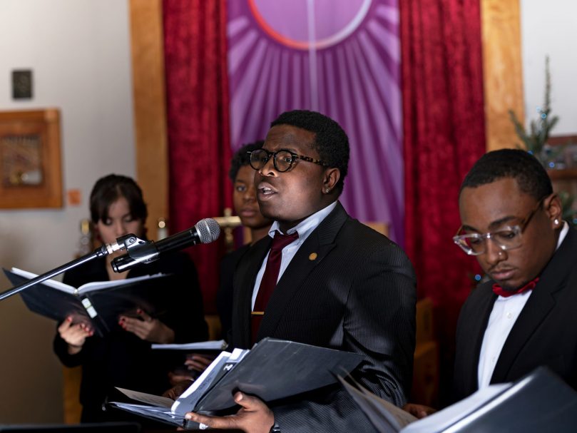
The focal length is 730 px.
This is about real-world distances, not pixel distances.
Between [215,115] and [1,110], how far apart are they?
158 centimetres

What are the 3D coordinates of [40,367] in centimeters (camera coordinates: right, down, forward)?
(-176, 107, 521)

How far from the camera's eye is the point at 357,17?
520 centimetres

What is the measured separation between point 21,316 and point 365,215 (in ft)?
8.29

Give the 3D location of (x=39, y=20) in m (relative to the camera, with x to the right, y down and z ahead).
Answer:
(-1.81, -1.43, 5.35)

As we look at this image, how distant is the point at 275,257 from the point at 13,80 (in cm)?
380

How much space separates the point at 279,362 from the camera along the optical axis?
167 cm

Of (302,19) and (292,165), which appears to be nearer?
(292,165)

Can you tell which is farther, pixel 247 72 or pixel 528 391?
pixel 247 72

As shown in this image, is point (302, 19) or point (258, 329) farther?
point (302, 19)

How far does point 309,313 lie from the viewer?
6.83 ft

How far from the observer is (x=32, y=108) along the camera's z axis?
5.36 m

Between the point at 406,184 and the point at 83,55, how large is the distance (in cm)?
251

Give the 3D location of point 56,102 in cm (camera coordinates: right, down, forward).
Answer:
(-169, -83, 537)

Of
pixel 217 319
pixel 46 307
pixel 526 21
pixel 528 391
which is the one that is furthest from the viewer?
pixel 526 21

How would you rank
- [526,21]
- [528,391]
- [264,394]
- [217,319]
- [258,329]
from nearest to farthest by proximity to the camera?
[528,391] < [264,394] < [258,329] < [217,319] < [526,21]

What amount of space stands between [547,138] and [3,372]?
384cm

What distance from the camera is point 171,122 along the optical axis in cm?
529

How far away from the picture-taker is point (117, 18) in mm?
5332

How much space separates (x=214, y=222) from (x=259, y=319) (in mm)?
387

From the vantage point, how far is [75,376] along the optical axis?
4.11 m

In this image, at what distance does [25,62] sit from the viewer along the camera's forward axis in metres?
5.37

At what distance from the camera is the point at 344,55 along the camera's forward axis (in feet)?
17.1
